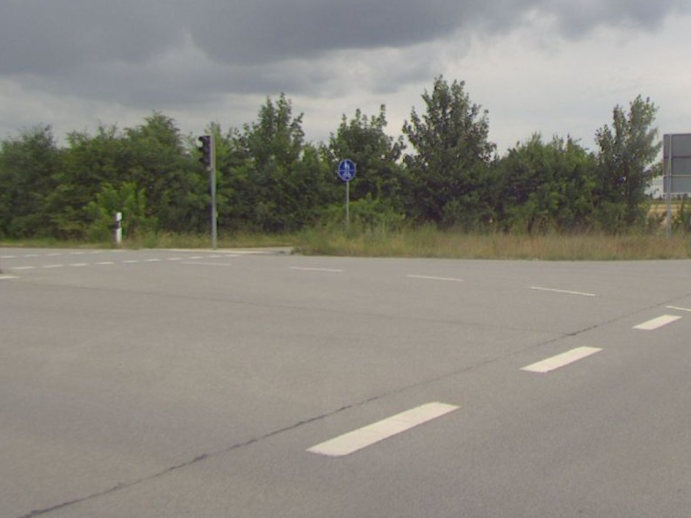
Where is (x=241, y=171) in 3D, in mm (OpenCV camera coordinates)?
(-3744, -3098, 32539)

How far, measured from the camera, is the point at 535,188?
3756 cm

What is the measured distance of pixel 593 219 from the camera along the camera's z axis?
3649cm

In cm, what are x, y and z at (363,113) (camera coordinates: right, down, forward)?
(79, -556, 3472)

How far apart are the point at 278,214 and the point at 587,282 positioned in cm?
1894

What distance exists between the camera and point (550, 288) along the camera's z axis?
13.8 m

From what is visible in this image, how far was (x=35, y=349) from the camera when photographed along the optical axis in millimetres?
8275

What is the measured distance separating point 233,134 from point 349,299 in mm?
23337

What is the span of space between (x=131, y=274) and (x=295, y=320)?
6734 mm

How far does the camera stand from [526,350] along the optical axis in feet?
26.8

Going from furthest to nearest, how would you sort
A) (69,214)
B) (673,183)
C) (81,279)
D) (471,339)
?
(69,214) → (673,183) → (81,279) → (471,339)

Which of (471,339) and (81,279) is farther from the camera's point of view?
(81,279)

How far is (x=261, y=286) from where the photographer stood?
45.8 ft

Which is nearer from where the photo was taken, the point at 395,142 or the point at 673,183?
the point at 673,183

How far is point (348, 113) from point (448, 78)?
15.7 ft

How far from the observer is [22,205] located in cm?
3266

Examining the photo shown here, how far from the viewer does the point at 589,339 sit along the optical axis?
29.0 ft

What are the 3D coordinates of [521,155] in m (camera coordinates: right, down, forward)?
(7.34, -4.16, 35.76)

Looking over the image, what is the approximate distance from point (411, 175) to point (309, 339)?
2607cm

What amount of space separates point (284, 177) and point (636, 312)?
22776mm

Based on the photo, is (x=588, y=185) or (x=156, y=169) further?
(x=588, y=185)

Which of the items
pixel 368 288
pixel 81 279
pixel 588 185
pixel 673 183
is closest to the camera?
pixel 368 288

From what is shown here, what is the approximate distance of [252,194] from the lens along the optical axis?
107 feet
